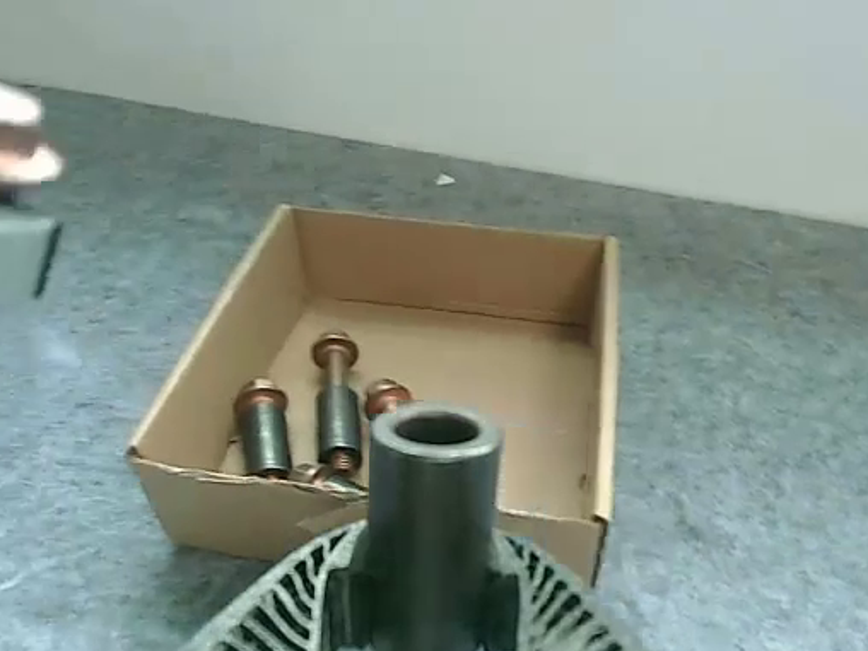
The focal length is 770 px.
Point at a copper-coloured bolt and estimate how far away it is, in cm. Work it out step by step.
Location: (376, 395)
Edge pixels: (364, 405), (403, 386)
Apparent size = sqrt((403 - 364)**2 + (405 - 386)**2) = 43 px
Physical size ~ 1.7 cm
Depth = focal length * physical size / apparent size = 770 * 1.7 / 43 = 30.4 cm
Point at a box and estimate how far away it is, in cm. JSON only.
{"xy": [494, 322], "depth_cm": 36.5}
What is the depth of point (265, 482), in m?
0.24
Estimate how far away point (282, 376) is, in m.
0.34
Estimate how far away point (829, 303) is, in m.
0.38
